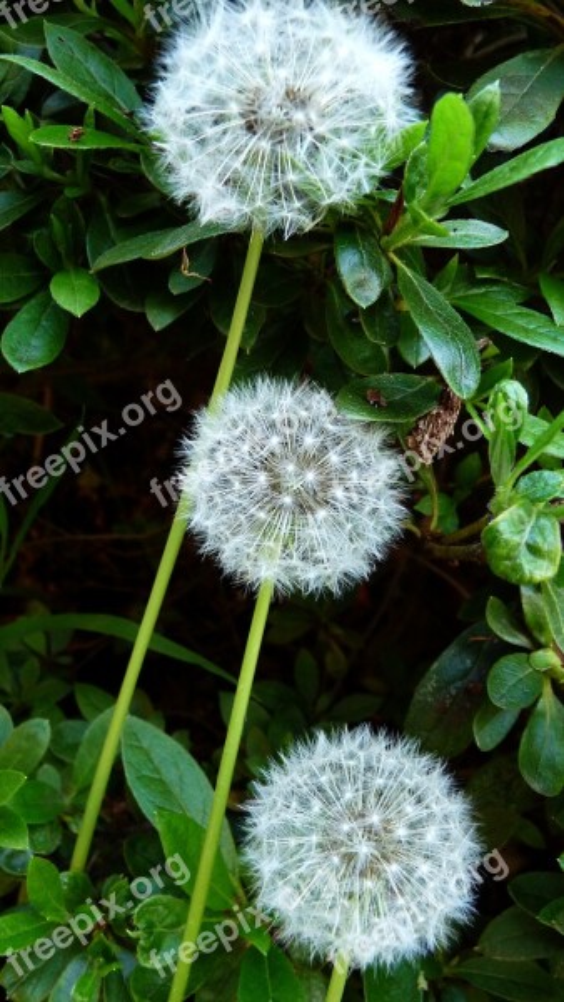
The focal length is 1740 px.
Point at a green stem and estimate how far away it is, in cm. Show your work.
Pixel: (161, 578)
Edges: (75, 869), (261, 237)
Apparent size = √((261 − 75)² + (869 − 237)²) = 659 px
Physical size ≈ 12.1 cm
Distance = focal length × physical size ÷ apparent size = 1740 × 12.1 ÷ 659 = 31.9 cm
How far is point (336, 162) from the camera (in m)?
0.297
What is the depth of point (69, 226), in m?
0.330
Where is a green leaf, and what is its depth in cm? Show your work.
Pixel: (169, 779)
Edges: (124, 727), (236, 870)
Apparent size = √((236 − 124)² + (870 − 727)²) = 182 px
Physical size ≈ 3.5 cm
Distance = focal length × physical size ÷ apparent size = 1740 × 3.5 ÷ 182 = 33.5 cm
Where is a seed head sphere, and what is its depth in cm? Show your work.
Pixel: (361, 849)
Edges: (286, 754), (441, 946)
Apparent size = √((441 − 286)² + (946 − 754)²) = 247 px
Physical size ≈ 4.5 cm
Distance = focal length × physical size ÷ apparent size = 1740 × 4.5 ÷ 247 = 31.7 cm
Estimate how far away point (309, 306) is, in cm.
33.9
